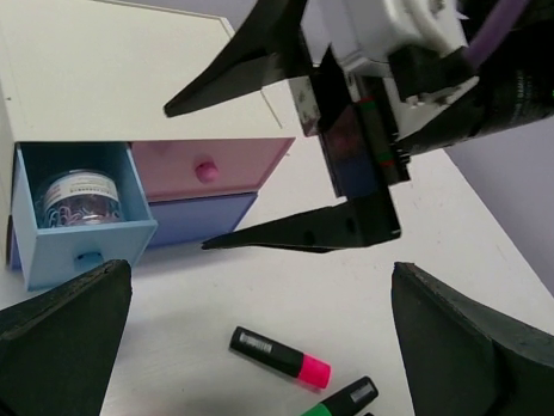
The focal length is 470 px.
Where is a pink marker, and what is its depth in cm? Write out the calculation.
Location: (299, 365)
Opposite edges: (232, 335), (328, 378)
Size in the image = √((328 - 232)² + (378 - 335)²) = 105 px
True size ≈ 10.5 cm
Distance from the camera = focal length · true size / size in the image = 470 · 10.5 / 105 = 47.0 cm
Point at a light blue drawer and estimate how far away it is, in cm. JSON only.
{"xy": [54, 256], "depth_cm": 29.5}
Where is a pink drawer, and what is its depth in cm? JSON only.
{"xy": [190, 167], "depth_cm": 40.1}
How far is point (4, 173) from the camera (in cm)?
33.7
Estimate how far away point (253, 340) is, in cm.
45.5
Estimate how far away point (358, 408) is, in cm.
46.7
